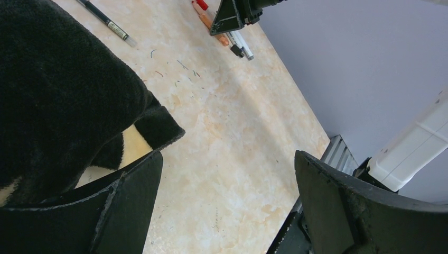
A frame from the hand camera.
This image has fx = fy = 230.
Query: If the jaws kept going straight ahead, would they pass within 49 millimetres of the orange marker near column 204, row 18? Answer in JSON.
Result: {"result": false}
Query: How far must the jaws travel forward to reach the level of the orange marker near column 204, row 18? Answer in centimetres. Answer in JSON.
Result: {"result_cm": 40.8}
